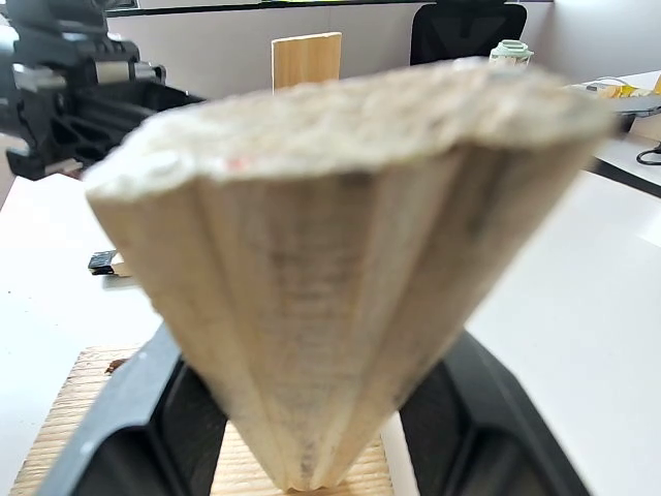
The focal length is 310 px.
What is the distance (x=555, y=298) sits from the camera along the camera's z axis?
322 mm

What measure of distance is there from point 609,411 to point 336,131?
320 mm

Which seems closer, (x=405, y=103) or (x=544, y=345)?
(x=405, y=103)

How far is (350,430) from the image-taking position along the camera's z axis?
0.074m

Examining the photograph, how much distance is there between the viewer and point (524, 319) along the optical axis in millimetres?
303

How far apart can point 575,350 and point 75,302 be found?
49.0cm

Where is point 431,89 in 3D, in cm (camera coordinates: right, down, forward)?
(1.5, -2.3, 4.2)

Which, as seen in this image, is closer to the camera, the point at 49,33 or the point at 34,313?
the point at 49,33

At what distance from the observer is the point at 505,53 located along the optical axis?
72.0 centimetres

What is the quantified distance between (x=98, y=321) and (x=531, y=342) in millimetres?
412

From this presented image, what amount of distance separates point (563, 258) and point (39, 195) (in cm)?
76.7

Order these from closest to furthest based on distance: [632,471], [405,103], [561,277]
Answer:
[405,103] < [632,471] < [561,277]

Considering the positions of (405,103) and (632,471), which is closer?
(405,103)

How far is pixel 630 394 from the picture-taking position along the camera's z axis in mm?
246

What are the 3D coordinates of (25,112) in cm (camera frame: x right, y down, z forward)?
(-12.1, -6.3, 12.6)

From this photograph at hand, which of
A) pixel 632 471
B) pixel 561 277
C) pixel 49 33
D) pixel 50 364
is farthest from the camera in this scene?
pixel 561 277

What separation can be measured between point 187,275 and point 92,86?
0.139 m

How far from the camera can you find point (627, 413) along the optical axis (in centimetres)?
23.5

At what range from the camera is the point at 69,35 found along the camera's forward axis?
0.410 feet

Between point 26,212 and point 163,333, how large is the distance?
58.9 cm

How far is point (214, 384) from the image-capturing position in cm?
6.6

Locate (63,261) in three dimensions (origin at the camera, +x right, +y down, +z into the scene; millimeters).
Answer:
(-314, -6, 384)

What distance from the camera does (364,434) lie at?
7.7 centimetres
